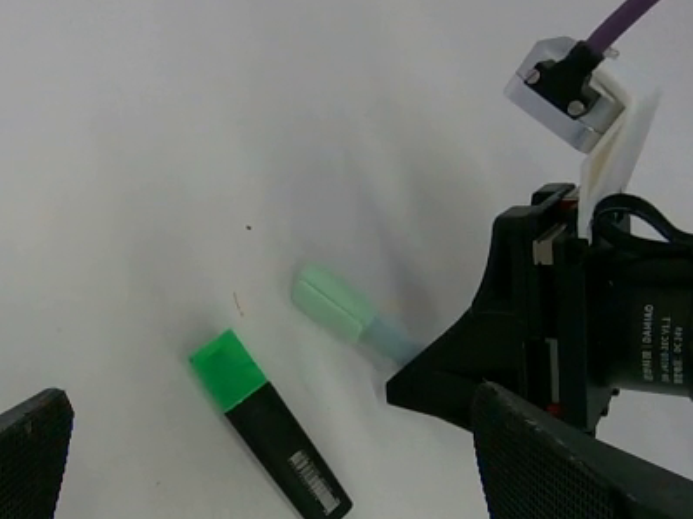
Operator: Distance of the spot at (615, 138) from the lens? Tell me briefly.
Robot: Approximately 24.9 cm.
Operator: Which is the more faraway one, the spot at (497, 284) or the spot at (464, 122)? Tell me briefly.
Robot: The spot at (464, 122), I'd say.
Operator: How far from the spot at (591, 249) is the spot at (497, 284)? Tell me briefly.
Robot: 4.0 cm
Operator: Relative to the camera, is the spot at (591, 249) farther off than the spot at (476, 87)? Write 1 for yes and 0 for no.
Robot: 0
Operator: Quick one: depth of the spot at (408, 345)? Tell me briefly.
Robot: Looks like 37.6 cm.
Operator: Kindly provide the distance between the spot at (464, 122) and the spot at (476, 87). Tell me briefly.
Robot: About 3.5 cm apart.
